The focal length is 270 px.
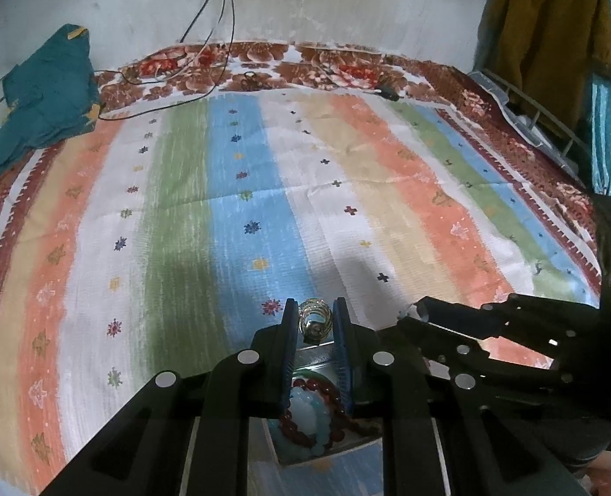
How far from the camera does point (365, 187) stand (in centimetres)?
42.5

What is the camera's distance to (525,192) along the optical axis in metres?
0.547

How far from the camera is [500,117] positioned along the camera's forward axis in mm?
833

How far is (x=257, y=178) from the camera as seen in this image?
0.412m

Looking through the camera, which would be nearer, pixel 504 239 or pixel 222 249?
pixel 222 249

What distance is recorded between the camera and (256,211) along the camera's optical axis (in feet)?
1.217

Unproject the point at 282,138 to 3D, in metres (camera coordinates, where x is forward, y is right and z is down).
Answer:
(0.492, -0.046, -0.212)

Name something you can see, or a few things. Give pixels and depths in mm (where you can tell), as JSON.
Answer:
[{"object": "teal cloth", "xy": [48, 94]}, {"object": "gold spiral ring", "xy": [315, 320]}, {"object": "dark red bead bracelet", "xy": [336, 431]}, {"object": "striped bedspread", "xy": [240, 199], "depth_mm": 382}, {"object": "pale blue bead bracelet", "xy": [308, 413]}]

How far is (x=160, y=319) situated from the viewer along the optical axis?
0.835 feet

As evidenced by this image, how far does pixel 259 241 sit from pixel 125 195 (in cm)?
24.1

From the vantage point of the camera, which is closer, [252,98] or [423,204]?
[423,204]

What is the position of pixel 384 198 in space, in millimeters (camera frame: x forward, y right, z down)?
(418, 128, -81)

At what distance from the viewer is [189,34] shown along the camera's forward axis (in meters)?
0.652

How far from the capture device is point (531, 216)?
47.9 cm

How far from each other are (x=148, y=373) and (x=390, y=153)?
0.548 metres

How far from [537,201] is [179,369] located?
33.95 inches

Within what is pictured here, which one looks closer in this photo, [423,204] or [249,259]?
[249,259]

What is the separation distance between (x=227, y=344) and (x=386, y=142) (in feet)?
1.660
